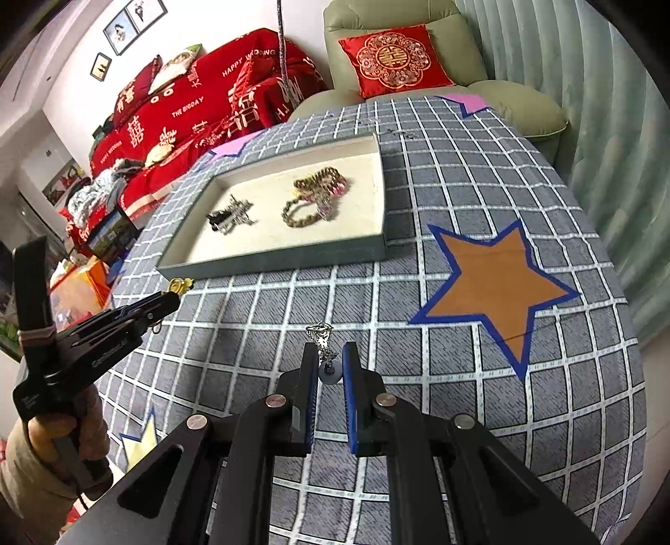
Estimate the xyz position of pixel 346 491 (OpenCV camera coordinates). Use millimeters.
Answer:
(13, 138, 133)

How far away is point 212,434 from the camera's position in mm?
61

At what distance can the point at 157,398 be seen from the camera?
0.710 ft

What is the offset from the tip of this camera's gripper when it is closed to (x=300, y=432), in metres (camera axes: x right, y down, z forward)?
(-0.009, 0.005, -0.065)

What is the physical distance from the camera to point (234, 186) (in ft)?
1.333

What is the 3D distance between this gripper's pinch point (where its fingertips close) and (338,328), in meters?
0.077

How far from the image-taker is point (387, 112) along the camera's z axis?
1.401 feet

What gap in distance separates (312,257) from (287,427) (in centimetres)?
17.8

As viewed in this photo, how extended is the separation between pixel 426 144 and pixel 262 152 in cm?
32.4

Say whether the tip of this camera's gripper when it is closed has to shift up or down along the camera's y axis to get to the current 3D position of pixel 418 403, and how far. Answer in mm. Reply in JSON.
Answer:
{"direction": "down", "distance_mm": 42}

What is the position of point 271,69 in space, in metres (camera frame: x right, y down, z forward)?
(-0.299, -1.145, 0.977)

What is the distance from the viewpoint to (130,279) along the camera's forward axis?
37.0 centimetres

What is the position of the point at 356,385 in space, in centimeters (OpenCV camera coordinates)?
(1.0, 3.4, 8.4)

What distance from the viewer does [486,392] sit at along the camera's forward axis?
0.142 metres

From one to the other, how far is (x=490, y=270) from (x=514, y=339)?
0.214ft

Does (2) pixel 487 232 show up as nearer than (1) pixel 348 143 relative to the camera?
Yes

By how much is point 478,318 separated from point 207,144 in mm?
1325

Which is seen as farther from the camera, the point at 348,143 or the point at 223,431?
the point at 348,143

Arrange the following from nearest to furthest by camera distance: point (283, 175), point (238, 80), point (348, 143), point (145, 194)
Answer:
point (348, 143), point (283, 175), point (238, 80), point (145, 194)

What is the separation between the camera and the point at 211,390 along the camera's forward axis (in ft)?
0.674

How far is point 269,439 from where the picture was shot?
0.196ft

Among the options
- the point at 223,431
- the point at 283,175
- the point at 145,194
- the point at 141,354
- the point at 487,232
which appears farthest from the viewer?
the point at 145,194

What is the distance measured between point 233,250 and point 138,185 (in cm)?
160.4

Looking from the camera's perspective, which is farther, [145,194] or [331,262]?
[145,194]

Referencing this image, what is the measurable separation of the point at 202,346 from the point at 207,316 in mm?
36

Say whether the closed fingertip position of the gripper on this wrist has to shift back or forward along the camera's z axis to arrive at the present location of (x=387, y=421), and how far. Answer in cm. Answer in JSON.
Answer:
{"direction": "back", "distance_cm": 6.0}

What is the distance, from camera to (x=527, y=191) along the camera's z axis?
0.736ft
